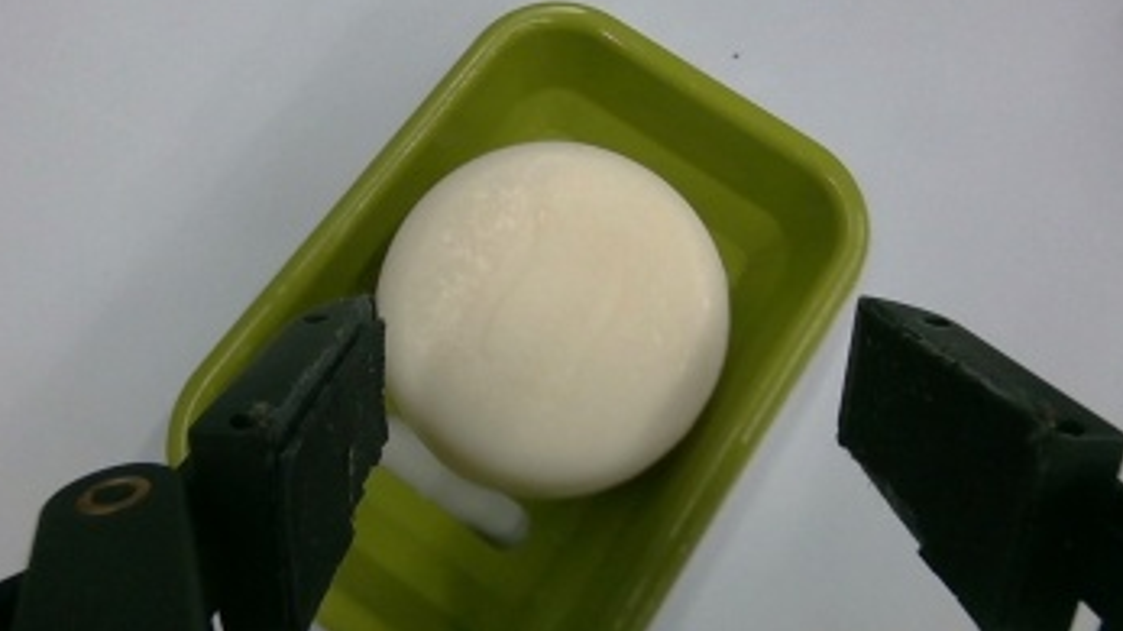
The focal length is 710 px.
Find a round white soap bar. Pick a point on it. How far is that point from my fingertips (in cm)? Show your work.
Where the fingertips would meet: pixel (613, 344), depth ≈ 11.4 cm
Round white soap bar: pixel (555, 292), depth ≈ 12.4 cm
Ahead = object depth − fingertip depth = 12.4 − 11.4 = 1.0 cm
Right of the fingertips ≈ -0.9 cm
Down from the fingertips ≈ -0.8 cm
Total distance = √(ahead² + right² + down²) = √(1.0² + (-0.9)² + (-0.8)²) = 1.6 cm
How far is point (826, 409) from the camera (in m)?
0.169
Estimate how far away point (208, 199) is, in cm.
17.6
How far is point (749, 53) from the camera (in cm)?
19.5
